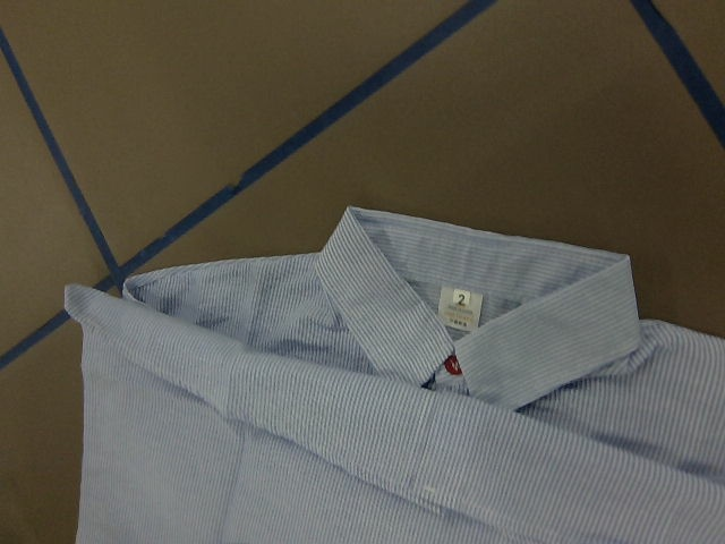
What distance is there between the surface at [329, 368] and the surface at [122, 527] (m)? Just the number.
0.235
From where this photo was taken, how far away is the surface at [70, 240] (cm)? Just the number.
41.5
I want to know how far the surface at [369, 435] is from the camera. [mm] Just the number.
307
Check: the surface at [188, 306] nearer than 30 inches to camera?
yes
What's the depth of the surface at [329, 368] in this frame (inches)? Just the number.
12.6
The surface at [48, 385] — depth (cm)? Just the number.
43.7
